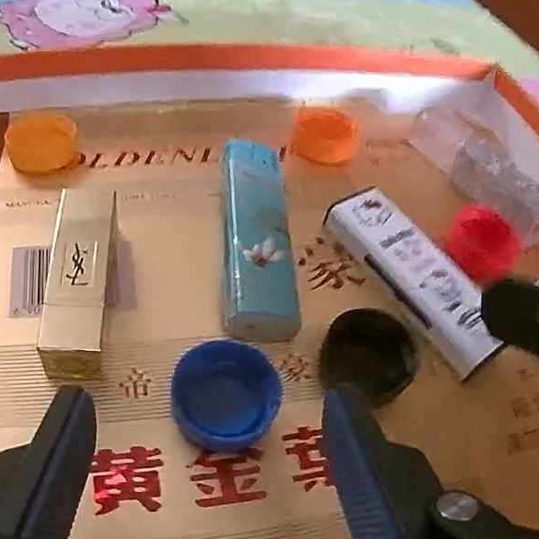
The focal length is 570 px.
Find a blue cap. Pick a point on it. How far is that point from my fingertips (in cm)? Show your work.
Where the fingertips would meet: at (212, 399), depth ≈ 13.1 cm
Blue cap: at (226, 392), depth ≈ 15.4 cm
Ahead = object depth − fingertip depth = 15.4 − 13.1 = 2.3 cm
Right of the fingertips ≈ 0.4 cm
Down from the fingertips ≈ 0.4 cm
Total distance = √(ahead² + right² + down²) = √(2.3² + 0.4² + 0.4²) = 2.4 cm
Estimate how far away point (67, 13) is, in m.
0.35
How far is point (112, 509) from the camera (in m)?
0.14
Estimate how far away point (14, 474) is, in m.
0.09
